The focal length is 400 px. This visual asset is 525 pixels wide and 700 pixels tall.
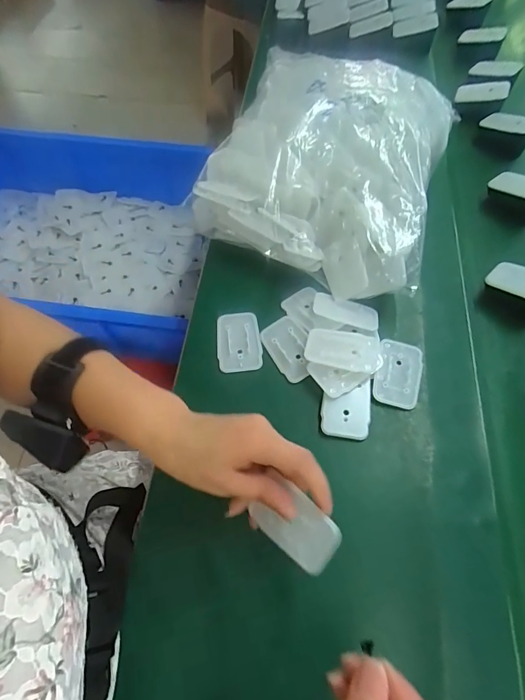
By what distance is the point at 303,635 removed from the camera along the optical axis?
316 millimetres

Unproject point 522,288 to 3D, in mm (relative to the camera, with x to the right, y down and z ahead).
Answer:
(261, -62, 401)

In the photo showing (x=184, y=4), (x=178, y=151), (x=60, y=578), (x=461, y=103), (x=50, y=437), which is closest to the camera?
(x=60, y=578)

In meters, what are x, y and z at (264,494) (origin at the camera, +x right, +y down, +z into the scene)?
(0.001, 0.100, 0.277)

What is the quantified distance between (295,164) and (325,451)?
0.954 ft

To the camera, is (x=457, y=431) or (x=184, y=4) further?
(x=184, y=4)

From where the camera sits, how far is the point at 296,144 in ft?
1.38

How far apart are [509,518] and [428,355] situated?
157 millimetres

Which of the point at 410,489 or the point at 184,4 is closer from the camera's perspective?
the point at 410,489

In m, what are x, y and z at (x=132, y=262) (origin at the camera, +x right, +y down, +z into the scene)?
(-0.235, -0.158, 0.722)

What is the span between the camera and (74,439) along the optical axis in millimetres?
303

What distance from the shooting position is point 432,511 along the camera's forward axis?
33.5 cm

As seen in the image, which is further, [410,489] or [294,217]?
[294,217]

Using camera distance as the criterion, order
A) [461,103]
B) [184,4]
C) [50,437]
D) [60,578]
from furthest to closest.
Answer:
[184,4]
[461,103]
[50,437]
[60,578]

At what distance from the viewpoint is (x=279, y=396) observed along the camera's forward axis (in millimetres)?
391

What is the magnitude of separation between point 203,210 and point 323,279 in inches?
6.30

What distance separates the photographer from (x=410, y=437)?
362 mm

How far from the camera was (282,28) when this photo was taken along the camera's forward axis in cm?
63.9

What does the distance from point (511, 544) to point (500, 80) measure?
1.927ft

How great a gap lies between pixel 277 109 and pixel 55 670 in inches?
19.63

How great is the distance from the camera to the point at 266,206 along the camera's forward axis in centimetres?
42.4

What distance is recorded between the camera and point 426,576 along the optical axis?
0.32 m

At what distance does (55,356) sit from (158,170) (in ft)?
1.84
